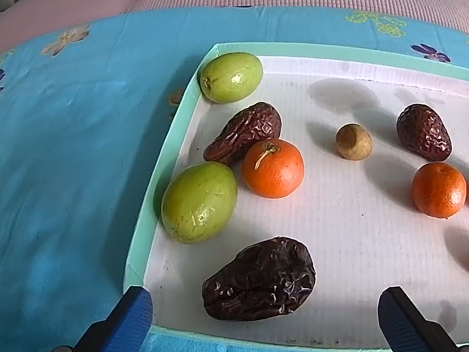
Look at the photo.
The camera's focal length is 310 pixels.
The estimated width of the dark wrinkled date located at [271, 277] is four centimetres.
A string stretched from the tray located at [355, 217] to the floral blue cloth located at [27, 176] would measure twenty-seven centimetres.
